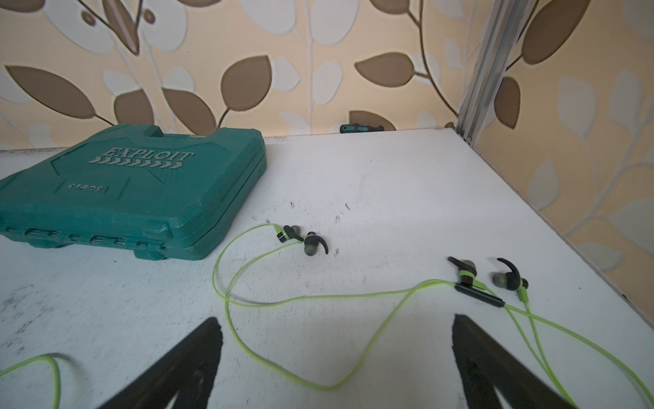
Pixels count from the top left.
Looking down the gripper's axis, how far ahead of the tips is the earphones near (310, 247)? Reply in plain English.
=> The fingertips would come level with the earphones near (310, 247) after a forward move of 0.132 m.
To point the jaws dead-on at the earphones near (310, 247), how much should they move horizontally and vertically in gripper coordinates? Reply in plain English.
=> The alignment correction needed for the earphones near (310, 247) in the gripper frame is 0.024 m to the left and 0.062 m down.
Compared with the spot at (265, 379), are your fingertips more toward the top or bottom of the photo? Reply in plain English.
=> The fingertips are nearer the top of the photo than the spot at (265, 379).
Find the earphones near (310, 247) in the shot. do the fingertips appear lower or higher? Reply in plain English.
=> The fingertips are lower in the shot.
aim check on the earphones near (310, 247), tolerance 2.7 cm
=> nope
